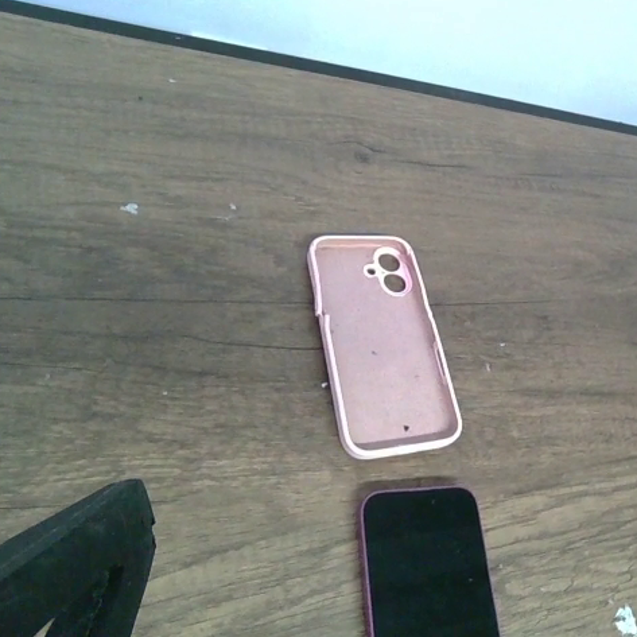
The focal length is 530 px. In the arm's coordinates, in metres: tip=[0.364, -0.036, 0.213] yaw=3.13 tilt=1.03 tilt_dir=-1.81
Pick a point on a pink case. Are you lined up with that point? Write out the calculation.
Pink case: pixel (393, 393)
Going straight down, the gripper lands at: (260, 594)
Error right in the image ≈ 0.069 m
Error up in the image ≈ 0.113 m
Image right, in the arm's axes = (cos(yaw), sin(yaw)) = (cos(3.13), sin(3.13)) = (-1.000, 0.012)
Image up, in the arm's axes = (-sin(yaw), cos(yaw)) = (-0.012, -1.000)
Move = error right · image right + error up · image up = 0.069 · (-1.000, 0.012) + 0.113 · (-0.012, -1.000) = (-0.070, -0.112) m
New position = tip + move = (0.364, -0.036) + (-0.070, -0.112) = (0.294, -0.148) m
Distance to move = √((-0.070)² + (-0.112)²) = 0.132 m
Lined up (within 0.02 m)? 0.132 ≥ 0.02, so no
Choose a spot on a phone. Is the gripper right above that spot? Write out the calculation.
Phone: pixel (423, 543)
Going straight down, the gripper lands at: (260, 594)
Error right in the image ≈ 0.084 m
Error up in the image ≈ 0.026 m
Image right, in the arm's axes = (cos(yaw), sin(yaw)) = (cos(3.13), sin(3.13)) = (-1.000, 0.012)
Image up, in the arm's axes = (-sin(yaw), cos(yaw)) = (-0.012, -1.000)
Move = error right · image right + error up · image up = 0.084 · (-1.000, 0.012) + 0.026 · (-0.012, -1.000) = (-0.084, -0.025) m
New position = tip + move = (0.364, -0.036) + (-0.084, -0.025) = (0.280, -0.061) m
Distance to move = √((-0.084)² + (-0.025)²) = 0.088 m
Lined up (within 0.02 m)? 0.088 ≥ 0.02, so no
